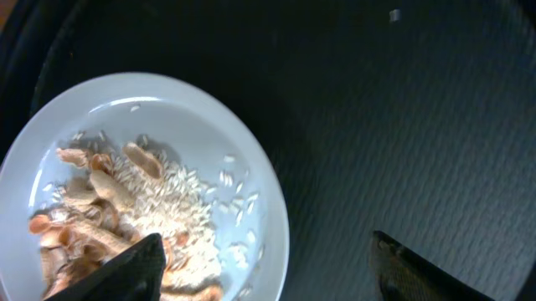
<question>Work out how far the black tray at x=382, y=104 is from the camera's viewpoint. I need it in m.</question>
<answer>0.156 m.</answer>
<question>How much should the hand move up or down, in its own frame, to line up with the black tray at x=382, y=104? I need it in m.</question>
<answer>Up 0.028 m.</answer>
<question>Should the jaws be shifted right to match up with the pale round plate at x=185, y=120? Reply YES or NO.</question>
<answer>NO.</answer>
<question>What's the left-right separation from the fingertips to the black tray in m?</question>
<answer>Right 0.066 m.</answer>
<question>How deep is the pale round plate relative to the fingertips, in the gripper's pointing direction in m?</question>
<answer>0.085 m.</answer>
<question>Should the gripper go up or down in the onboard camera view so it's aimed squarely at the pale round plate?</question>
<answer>Up.</answer>
